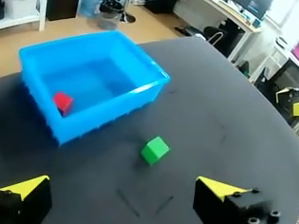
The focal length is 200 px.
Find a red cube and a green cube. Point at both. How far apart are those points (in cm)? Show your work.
Red cube: pixel (63, 103), depth ≈ 30.0 cm
Green cube: pixel (156, 150), depth ≈ 30.3 cm
Difference in the image plane ≈ 16.1 cm
Depth difference = 30.3 − 30.0 = 0.3 cm
Straight-line distance = √(difference in the image plane² + depth difference²) = √(16.1² + 0.3²) = 16.1 cm
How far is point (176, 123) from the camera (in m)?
0.394
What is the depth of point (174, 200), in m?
0.284
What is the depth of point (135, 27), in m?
2.228
